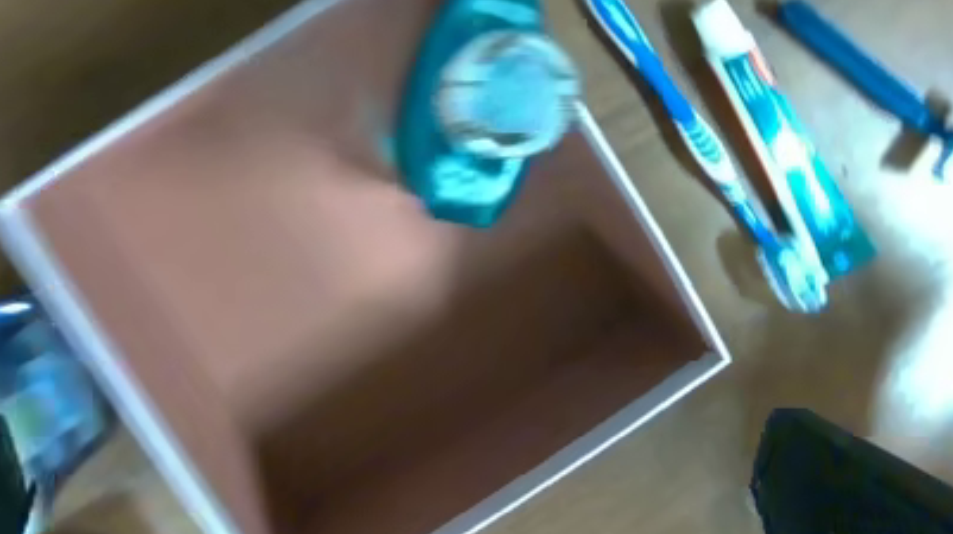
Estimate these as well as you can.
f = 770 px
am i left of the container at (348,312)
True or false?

false

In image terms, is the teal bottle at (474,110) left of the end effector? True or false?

false

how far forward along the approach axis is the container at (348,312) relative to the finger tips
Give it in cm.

About 22.9 centimetres along the axis.

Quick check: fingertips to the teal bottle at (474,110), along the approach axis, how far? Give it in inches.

Approximately 4.3 inches.

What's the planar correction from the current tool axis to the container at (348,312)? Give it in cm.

The gripper should go 2.5 centimetres to the left and 14.3 centimetres down.

